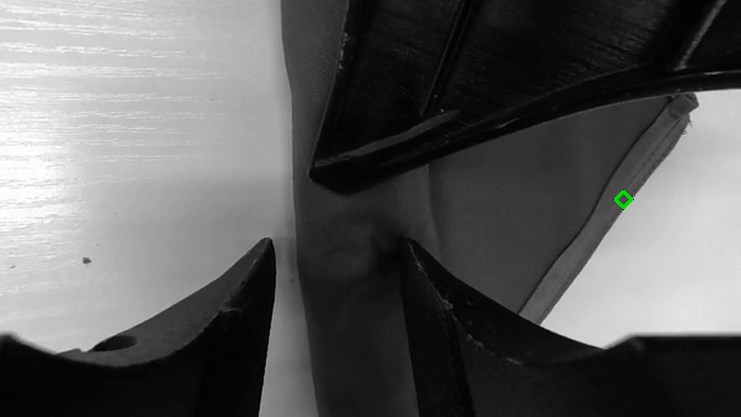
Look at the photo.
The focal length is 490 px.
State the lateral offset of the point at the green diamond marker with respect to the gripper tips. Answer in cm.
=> 12.1 centimeters right
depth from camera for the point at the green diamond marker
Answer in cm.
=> 20.3 centimeters
